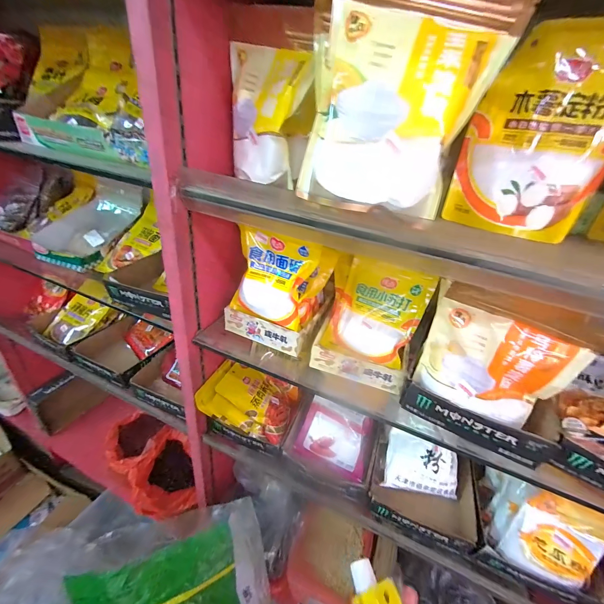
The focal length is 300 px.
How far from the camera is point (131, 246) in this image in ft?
2.18

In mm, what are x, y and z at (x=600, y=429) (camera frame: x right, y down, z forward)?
(398, 170, 395)

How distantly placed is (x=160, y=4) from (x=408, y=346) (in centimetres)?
52.0

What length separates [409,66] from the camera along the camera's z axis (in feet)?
0.80

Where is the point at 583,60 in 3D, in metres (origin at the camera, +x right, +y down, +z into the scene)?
(0.270, -0.231, 0.283)

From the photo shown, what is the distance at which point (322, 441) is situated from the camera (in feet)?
2.06

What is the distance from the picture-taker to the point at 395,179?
26.7 cm

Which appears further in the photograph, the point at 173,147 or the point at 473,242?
the point at 473,242

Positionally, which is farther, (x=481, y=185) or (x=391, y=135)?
(x=481, y=185)

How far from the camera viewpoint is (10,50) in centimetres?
61.4

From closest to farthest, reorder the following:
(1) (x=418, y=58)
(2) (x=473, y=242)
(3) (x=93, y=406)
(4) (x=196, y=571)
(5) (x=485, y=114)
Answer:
(1) (x=418, y=58)
(5) (x=485, y=114)
(2) (x=473, y=242)
(4) (x=196, y=571)
(3) (x=93, y=406)

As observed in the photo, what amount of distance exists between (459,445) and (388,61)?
596mm

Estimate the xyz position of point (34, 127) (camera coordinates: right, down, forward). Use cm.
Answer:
(-43.9, -28.6, 48.6)

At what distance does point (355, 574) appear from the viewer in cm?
27.0

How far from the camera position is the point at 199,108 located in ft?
1.22

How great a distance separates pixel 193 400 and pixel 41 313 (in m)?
0.63

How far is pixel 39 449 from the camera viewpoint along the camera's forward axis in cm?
105.9

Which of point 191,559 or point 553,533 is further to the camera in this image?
point 191,559

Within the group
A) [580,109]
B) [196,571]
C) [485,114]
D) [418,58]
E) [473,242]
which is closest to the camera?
[418,58]

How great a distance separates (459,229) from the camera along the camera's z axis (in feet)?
1.42

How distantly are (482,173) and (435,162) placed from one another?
0.14 meters

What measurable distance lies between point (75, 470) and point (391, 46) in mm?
1512

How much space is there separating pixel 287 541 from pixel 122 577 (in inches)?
14.95
